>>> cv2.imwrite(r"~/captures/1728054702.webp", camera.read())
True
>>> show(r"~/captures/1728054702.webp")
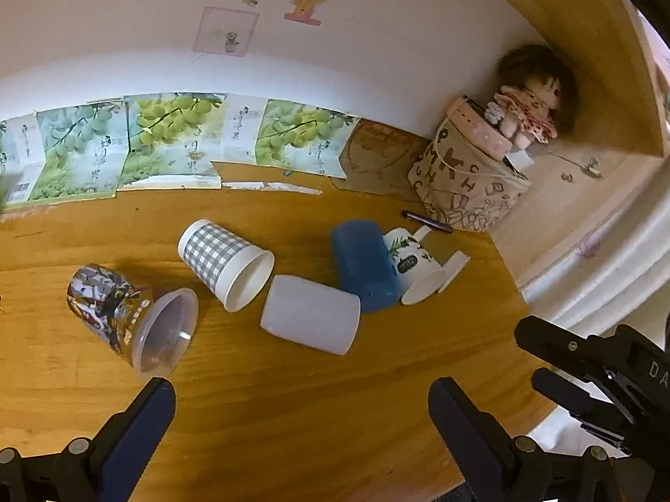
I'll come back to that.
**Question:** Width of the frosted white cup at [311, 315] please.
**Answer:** roughly 2.5 in

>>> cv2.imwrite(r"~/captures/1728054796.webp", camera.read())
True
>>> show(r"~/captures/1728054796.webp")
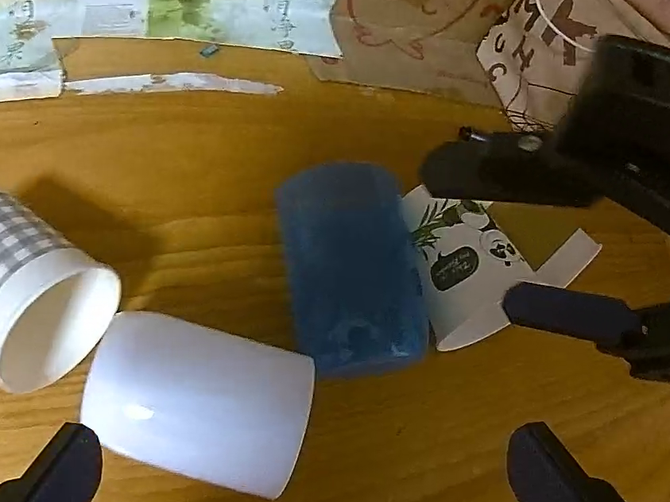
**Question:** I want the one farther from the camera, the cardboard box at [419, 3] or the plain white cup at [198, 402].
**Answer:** the cardboard box

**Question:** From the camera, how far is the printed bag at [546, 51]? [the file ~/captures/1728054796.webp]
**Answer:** roughly 13.1 in

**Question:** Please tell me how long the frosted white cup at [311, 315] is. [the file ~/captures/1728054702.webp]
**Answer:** roughly 3.6 in

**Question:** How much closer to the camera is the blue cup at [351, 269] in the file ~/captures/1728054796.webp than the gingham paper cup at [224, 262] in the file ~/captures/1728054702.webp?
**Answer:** 1.6 in

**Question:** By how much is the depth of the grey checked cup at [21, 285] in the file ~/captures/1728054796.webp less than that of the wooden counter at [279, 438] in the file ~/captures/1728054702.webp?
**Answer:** 3.9 in

